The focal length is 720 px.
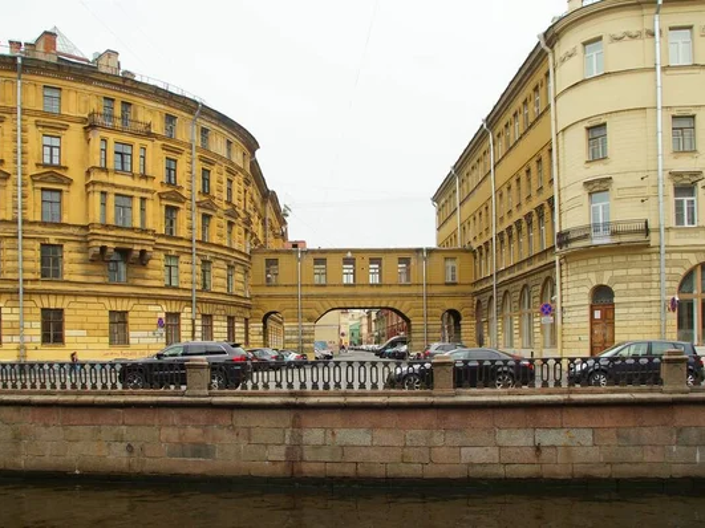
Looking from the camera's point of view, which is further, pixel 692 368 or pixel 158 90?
pixel 158 90

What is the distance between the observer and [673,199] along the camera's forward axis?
86.4ft

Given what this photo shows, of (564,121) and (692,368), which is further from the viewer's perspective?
(564,121)

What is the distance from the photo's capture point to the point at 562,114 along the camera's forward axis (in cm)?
2966

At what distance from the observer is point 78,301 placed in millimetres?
33817

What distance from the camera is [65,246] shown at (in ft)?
110

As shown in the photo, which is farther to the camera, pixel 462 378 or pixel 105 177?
pixel 105 177

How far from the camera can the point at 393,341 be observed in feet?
205

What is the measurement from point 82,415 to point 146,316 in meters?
21.9

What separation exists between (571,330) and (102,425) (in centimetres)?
1969

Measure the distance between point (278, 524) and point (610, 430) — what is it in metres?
6.44

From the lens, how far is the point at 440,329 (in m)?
50.8

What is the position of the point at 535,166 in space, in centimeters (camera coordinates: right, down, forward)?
(868, -462, 3410)

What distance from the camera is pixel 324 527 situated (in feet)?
39.3

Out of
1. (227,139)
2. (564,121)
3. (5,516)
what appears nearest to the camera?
(5,516)

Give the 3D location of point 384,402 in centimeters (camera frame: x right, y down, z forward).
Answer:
(61, 267, 1387)

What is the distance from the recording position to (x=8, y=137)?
32199mm

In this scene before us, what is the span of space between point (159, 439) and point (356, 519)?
4670 millimetres

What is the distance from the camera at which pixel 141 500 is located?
13597mm

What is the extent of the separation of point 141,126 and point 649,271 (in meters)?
24.7

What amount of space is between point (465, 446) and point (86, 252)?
2535 cm

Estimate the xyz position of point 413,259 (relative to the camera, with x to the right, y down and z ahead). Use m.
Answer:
(4.38, -0.33, 51.68)

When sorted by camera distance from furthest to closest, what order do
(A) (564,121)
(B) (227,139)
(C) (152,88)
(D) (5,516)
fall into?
(B) (227,139)
(C) (152,88)
(A) (564,121)
(D) (5,516)
